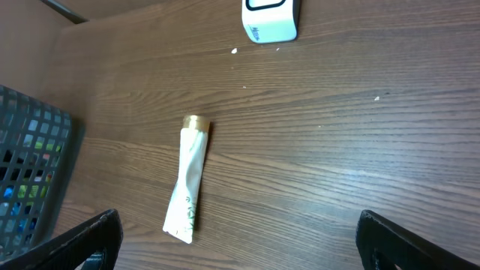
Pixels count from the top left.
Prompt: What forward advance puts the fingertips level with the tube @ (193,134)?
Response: 12.2 inches.

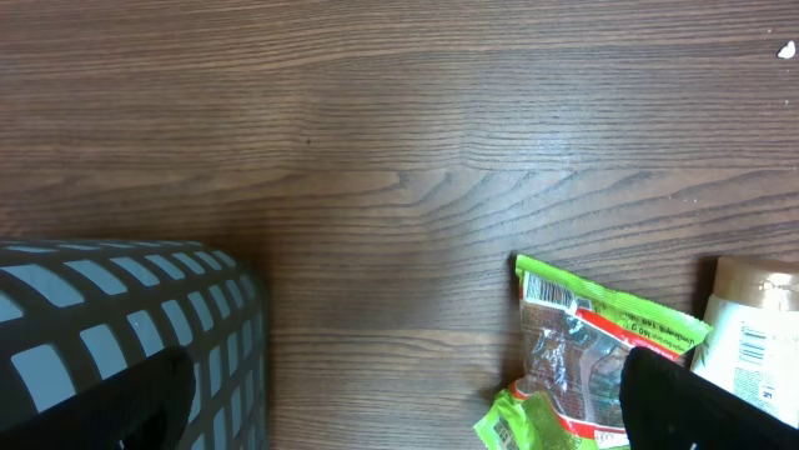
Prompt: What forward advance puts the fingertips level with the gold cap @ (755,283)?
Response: 5.9 inches.

